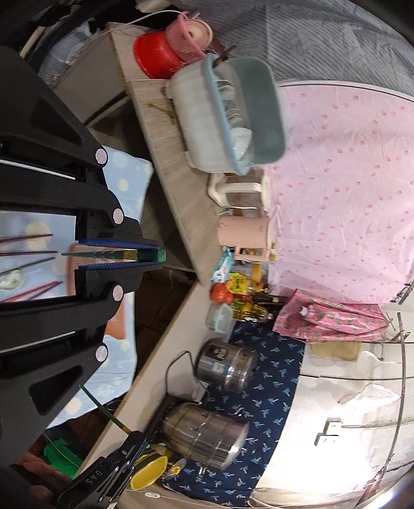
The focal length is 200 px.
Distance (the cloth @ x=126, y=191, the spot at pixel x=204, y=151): 264 mm
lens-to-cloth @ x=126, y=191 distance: 468 mm
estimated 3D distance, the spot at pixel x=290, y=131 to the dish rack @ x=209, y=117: 356 mm
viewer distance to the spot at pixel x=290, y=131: 595 mm
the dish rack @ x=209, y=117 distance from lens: 453 mm
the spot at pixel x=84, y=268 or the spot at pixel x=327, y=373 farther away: the spot at pixel x=327, y=373
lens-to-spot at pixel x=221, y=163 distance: 548 mm
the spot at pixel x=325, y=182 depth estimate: 658 mm
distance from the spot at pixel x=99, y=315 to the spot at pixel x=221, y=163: 578 mm
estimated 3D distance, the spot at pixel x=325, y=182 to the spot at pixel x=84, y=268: 854 mm
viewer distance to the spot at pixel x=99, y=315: 61 mm
